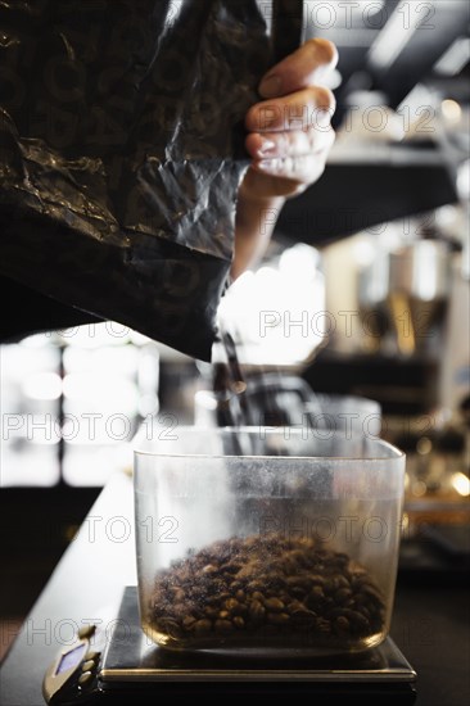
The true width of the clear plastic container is 7 inches.
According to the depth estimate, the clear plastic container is 31 inches from the camera.
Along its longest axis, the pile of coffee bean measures 6 inches.
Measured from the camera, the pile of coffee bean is 31 inches away.
